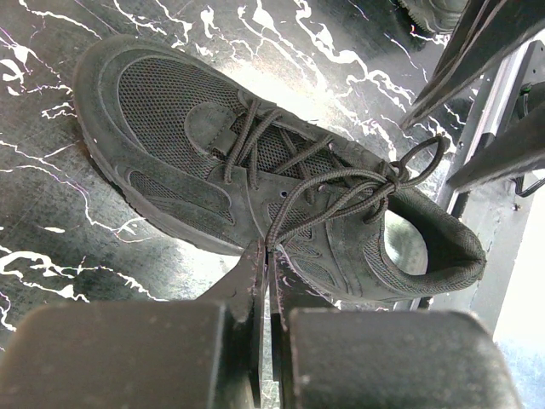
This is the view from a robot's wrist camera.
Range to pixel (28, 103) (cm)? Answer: It's roughly 19.9 cm from the lens.
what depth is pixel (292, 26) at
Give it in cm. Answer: That's 28.3 cm.
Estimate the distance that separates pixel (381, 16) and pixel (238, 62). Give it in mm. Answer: Approximately 172 mm.
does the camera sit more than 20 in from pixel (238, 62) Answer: No
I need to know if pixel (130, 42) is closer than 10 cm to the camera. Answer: No
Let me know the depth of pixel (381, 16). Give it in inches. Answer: It's about 13.0 in away.
